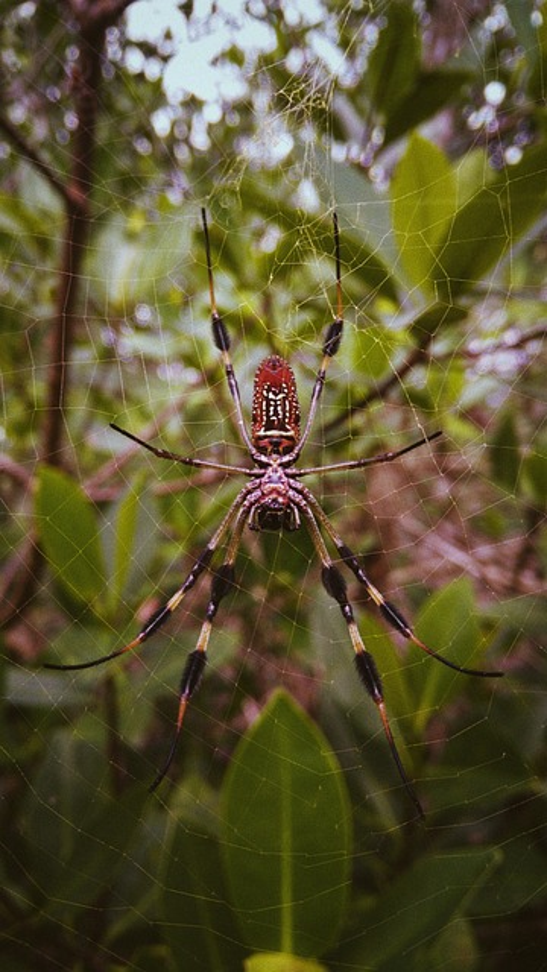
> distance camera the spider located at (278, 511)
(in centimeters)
17.1 cm.
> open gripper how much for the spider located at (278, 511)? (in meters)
Somewhere near 0.082 m.
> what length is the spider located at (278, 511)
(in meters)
0.115 m, roughly.
